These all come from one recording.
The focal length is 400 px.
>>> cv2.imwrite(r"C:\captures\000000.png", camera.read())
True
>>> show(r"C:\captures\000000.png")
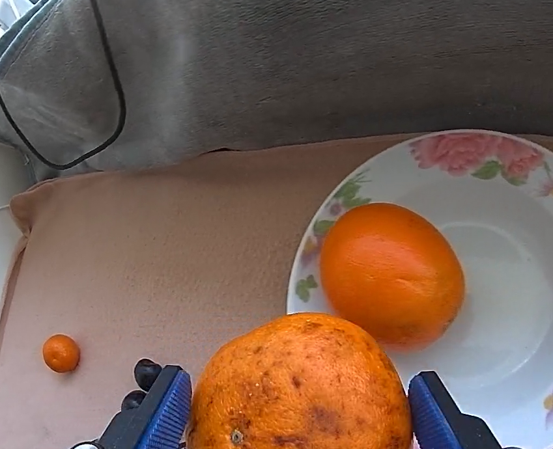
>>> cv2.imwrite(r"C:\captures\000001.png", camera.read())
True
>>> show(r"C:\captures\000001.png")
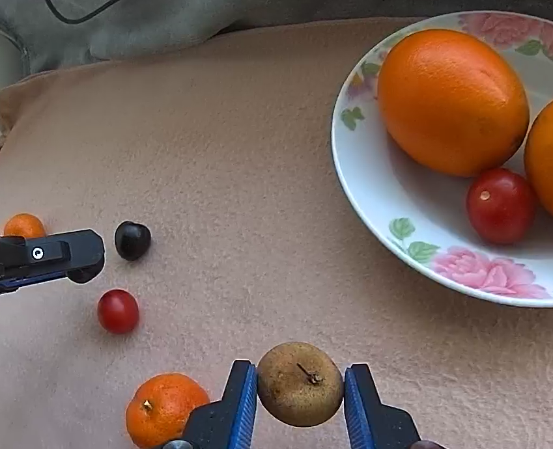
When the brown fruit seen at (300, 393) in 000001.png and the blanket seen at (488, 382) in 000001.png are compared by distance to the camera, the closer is the brown fruit.
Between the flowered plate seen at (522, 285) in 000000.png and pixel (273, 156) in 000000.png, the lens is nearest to the flowered plate seen at (522, 285) in 000000.png.
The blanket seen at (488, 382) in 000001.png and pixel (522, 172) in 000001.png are 0.095 meters apart.
